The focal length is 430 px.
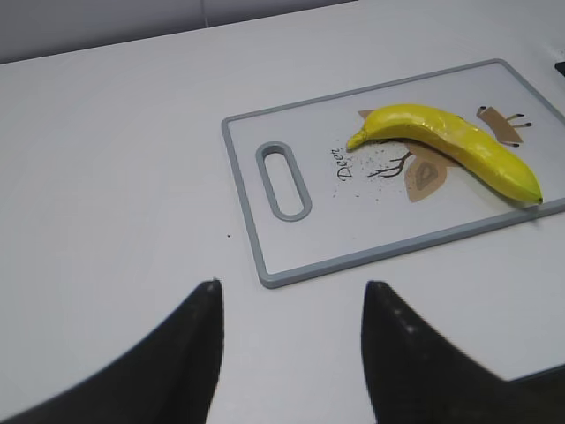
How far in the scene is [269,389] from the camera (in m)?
0.322

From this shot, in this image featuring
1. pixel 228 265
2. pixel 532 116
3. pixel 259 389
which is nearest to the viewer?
pixel 259 389

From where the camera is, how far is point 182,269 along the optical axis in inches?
15.27

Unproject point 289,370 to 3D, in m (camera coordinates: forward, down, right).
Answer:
(0.330, 0.130, 0.003)

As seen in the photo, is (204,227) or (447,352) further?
(204,227)

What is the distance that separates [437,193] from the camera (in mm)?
419

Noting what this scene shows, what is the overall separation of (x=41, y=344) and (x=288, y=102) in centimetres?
35.0

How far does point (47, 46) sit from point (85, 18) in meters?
0.073

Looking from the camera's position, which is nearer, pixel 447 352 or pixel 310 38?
pixel 447 352

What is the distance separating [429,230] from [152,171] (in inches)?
11.29

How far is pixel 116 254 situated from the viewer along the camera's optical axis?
0.401m

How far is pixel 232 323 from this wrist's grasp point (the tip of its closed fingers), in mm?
249

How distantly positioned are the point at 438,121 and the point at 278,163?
0.547 feet

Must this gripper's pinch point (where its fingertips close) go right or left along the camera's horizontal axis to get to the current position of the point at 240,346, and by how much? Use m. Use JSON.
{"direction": "left", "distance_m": 0.037}

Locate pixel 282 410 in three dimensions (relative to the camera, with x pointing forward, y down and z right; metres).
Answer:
(0.313, 0.151, -0.002)

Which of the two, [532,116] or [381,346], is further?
[532,116]

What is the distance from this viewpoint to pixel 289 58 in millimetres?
576

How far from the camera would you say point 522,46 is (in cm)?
56.6

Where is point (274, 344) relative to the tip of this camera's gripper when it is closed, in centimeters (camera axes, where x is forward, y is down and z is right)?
(22.3, 8.2, -1.1)

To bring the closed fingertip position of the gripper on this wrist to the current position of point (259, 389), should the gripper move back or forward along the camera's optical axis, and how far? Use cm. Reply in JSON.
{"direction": "forward", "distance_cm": 20.2}

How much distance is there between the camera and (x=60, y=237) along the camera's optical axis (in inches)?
16.39

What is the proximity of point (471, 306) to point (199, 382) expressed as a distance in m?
0.311

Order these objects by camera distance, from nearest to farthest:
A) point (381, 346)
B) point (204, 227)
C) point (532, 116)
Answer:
point (381, 346), point (204, 227), point (532, 116)

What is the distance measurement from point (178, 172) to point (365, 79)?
0.846ft

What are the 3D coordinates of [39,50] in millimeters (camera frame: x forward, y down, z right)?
(632, -214, -355)

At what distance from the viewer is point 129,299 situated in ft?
1.222

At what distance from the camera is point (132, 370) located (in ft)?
0.248
